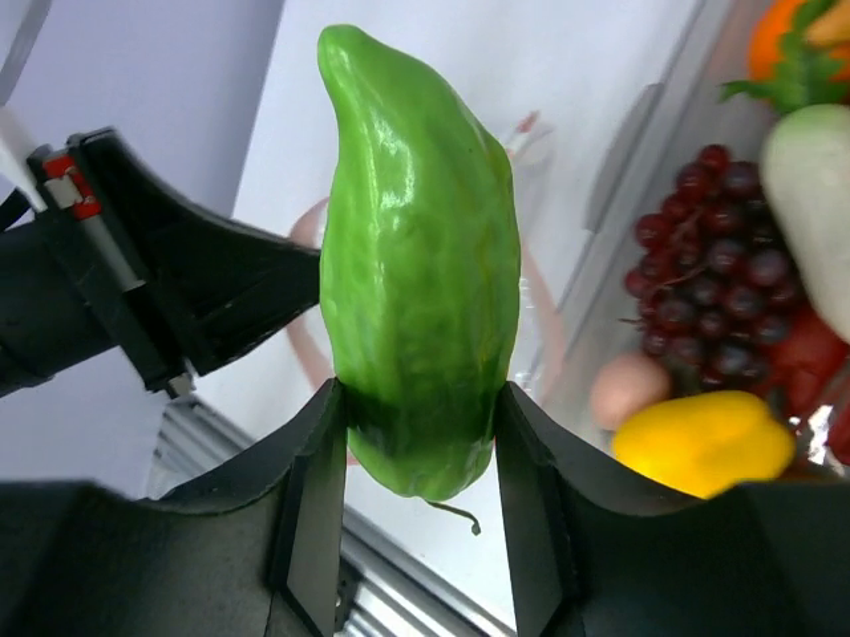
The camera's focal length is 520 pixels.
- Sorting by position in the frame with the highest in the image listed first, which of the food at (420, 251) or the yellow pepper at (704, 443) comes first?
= the food
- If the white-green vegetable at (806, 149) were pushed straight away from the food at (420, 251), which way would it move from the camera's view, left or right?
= right
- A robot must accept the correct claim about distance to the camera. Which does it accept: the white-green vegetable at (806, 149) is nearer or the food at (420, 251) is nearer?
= the food is nearer
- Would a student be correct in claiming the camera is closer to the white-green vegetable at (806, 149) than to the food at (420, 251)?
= no
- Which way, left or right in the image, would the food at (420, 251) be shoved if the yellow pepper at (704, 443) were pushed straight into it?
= left
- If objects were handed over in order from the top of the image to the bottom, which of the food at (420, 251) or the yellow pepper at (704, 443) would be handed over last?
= the yellow pepper
